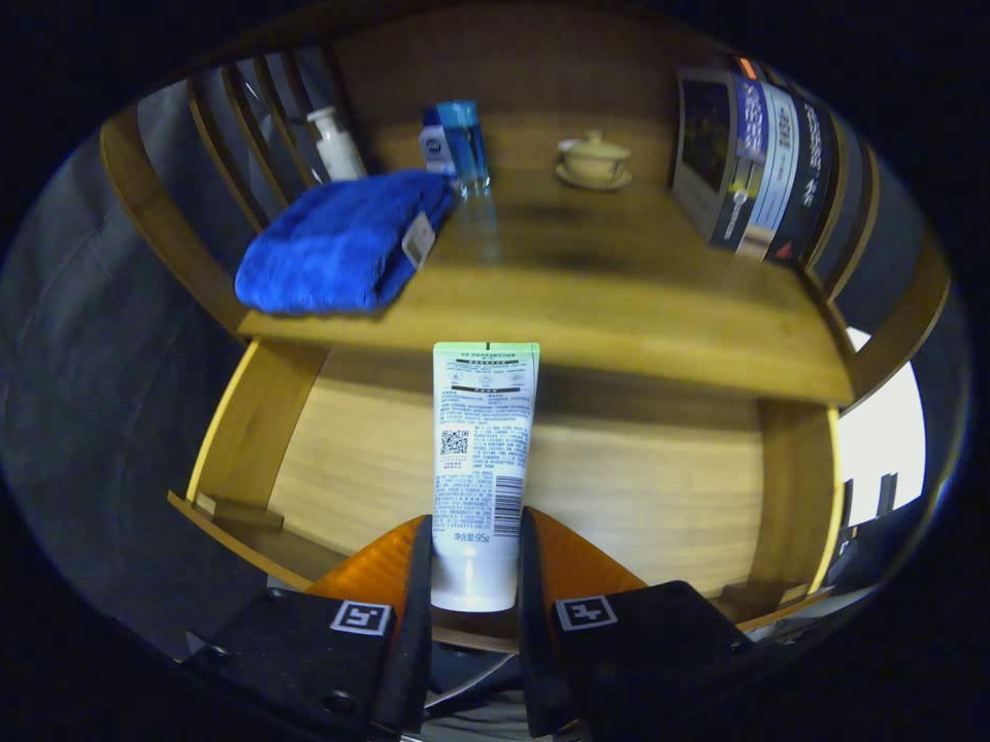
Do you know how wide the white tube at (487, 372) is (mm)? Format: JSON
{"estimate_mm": 34}
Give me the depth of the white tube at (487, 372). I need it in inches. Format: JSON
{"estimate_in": 5.0}
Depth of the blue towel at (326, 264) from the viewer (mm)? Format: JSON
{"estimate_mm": 208}
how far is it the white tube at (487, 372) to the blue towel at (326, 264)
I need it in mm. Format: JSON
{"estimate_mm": 164}
